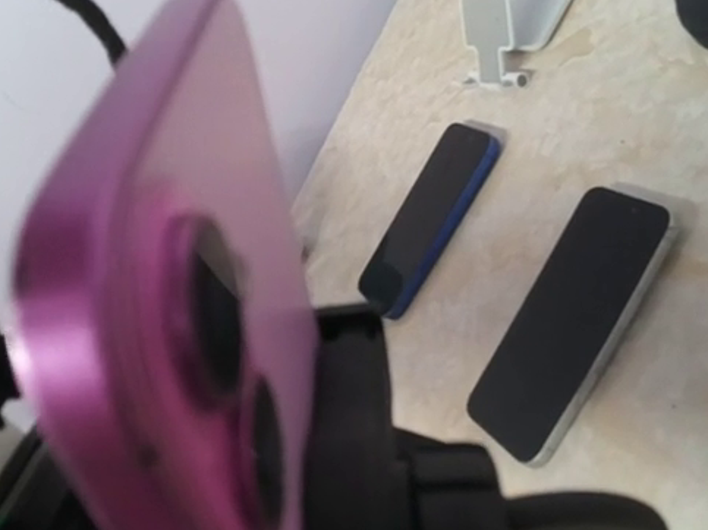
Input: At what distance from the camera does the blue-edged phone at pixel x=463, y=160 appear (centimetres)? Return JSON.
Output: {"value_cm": 51.1}
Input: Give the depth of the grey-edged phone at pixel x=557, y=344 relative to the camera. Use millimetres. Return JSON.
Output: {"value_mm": 372}
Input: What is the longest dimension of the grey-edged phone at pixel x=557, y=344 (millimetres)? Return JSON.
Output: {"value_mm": 143}
